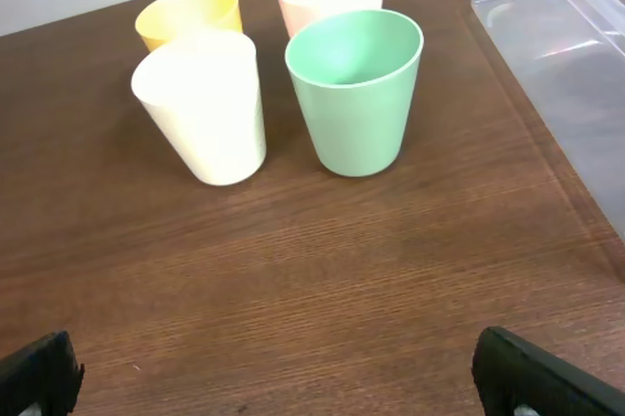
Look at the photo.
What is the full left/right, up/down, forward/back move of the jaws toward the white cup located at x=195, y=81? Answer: 2.3 inches left, 0.9 inches up, 8.6 inches forward
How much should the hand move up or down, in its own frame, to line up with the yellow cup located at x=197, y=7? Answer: 2.7 inches up
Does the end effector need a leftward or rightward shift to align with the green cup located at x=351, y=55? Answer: right
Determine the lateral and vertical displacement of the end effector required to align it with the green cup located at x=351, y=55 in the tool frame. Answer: 1.8 inches right, 1.6 inches up
